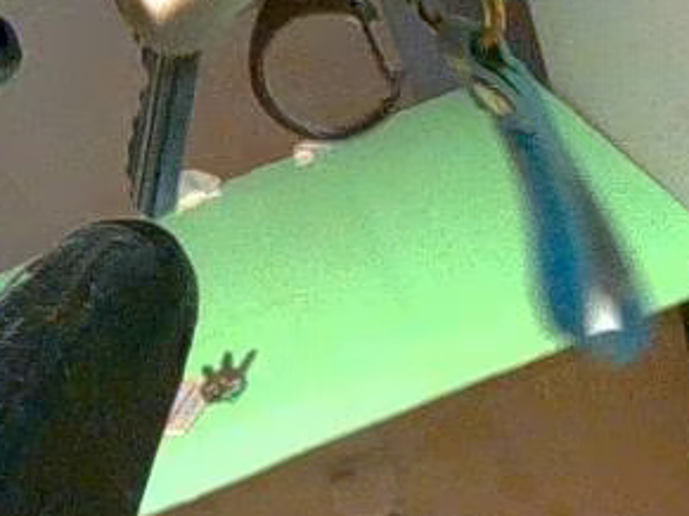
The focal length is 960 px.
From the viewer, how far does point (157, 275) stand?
9.7cm

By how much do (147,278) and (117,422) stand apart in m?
0.017

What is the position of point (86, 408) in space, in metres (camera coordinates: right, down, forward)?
(-0.020, 0.012, 0.077)

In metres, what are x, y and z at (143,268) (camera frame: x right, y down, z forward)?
(-0.020, 0.001, 0.095)

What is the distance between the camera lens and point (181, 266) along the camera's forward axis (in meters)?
0.103

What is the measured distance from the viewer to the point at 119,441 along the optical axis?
0.083m

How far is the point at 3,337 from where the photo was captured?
0.076 metres

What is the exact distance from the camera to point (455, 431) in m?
0.649

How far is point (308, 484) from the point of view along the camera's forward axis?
0.643m

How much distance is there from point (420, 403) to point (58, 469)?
21.23 inches

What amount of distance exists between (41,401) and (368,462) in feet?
1.951

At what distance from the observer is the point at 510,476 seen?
26.81 inches

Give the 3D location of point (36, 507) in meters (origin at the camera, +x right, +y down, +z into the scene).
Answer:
(-0.021, 0.017, 0.068)

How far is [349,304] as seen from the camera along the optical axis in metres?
0.724

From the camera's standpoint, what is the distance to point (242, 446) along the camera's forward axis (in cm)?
63.2
